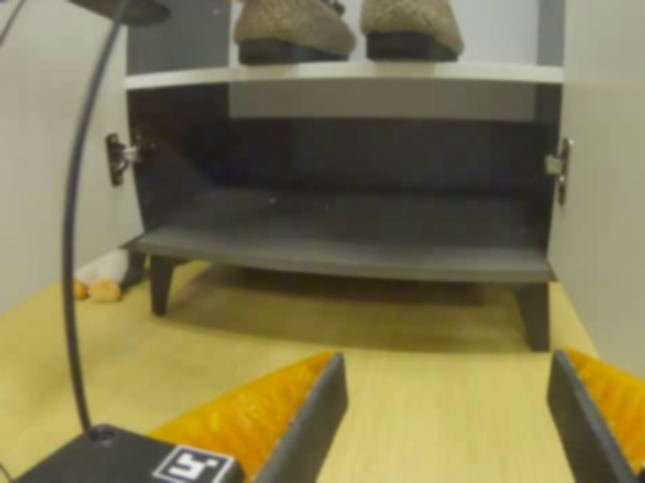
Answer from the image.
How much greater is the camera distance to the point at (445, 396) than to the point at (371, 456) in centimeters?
5.6 centimeters.
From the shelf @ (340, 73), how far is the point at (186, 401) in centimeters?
37.1 centimeters.
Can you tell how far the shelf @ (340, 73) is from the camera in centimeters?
33.9 centimeters.
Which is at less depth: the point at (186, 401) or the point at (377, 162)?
The point at (186, 401).
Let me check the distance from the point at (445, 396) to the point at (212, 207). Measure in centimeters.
39.1 centimeters.
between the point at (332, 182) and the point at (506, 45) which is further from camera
The point at (332, 182).
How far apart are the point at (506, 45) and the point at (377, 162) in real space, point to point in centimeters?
27.3 centimeters.
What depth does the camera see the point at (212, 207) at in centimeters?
57.9 centimeters.
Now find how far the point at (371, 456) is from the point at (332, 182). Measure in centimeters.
46.7 centimeters.
